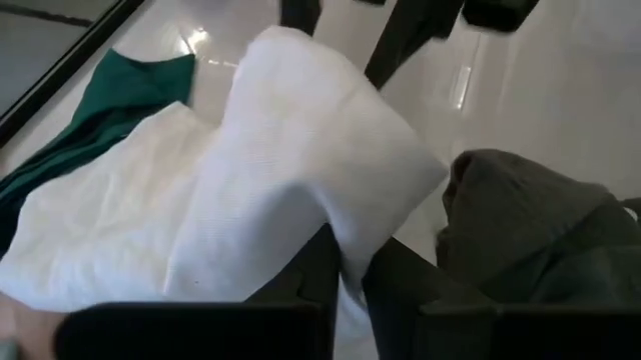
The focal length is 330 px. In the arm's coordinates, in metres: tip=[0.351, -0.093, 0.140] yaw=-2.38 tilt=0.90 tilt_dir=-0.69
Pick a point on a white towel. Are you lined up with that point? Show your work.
White towel: at (346, 225)
Going straight down, the gripper lands at: (352, 239)
Gap right in the picture ≈ -0.001 m
Gap up in the picture ≈ -0.005 m (measured in the arm's xy plane; from this camera angle, the point appears above the landing spot)
Picture right, in the arm's axes = (cos(yaw), sin(yaw)) = (cos(-2.38), sin(-2.38)) = (-0.724, -0.690)
Picture up, in the arm's axes = (-sin(yaw), cos(yaw)) = (0.690, -0.724)
Move = gap right · picture right + gap up · picture up = -0.001 · (-0.724, -0.690) + (-0.005) · (0.690, -0.724) = (-0.003, 0.004) m
Goal = tip + move = (0.351, -0.093) + (-0.003, 0.004) = (0.348, -0.089) m
Length of the move = √((-0.003)² + 0.004²) = 0.005 m
Lined up (within 0.02 m)? 0.005 < 0.02, so yes
